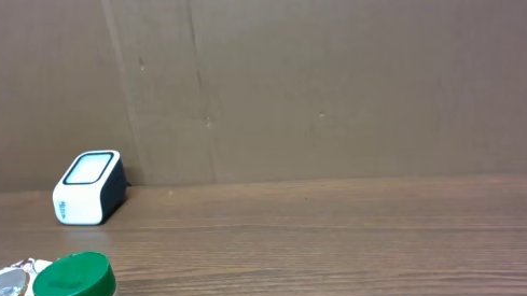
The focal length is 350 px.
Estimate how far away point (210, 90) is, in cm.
59.6
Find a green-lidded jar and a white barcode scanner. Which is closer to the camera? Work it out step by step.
Green-lidded jar: at (73, 286), depth ~ 29.0 cm
White barcode scanner: at (88, 195), depth ~ 55.6 cm
Comparison: 29.0 < 55.6
Answer: green-lidded jar
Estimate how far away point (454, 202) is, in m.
0.49
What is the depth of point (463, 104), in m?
0.52
